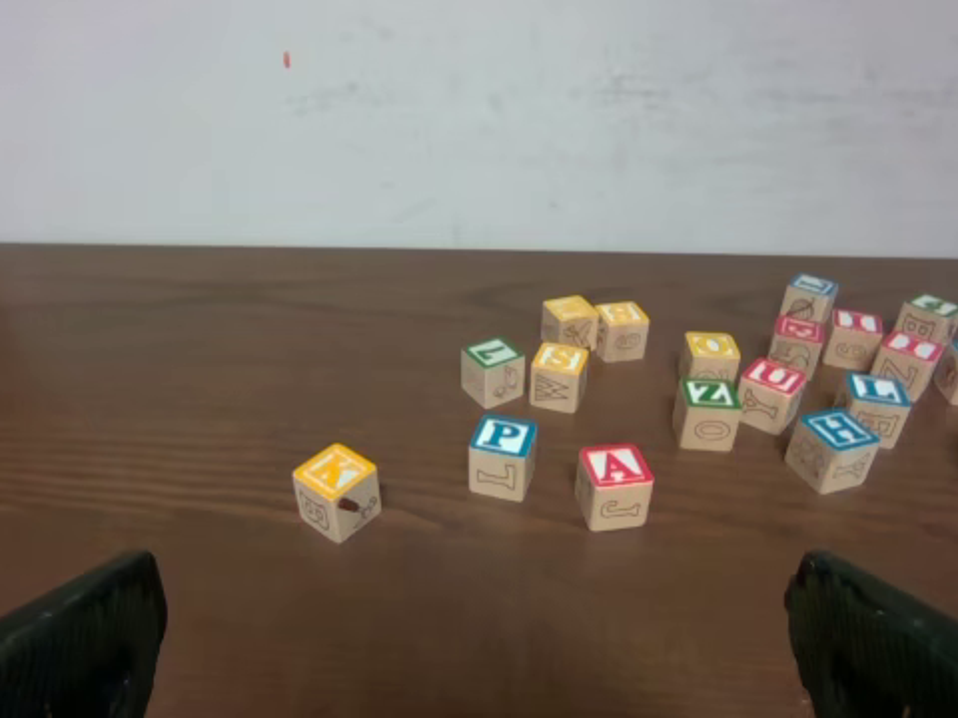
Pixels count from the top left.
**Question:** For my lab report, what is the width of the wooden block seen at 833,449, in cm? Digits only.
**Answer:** 4.5

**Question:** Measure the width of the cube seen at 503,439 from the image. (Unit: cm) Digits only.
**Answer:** 3.2

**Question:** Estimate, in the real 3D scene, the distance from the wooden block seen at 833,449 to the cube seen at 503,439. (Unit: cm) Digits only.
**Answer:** 16.7

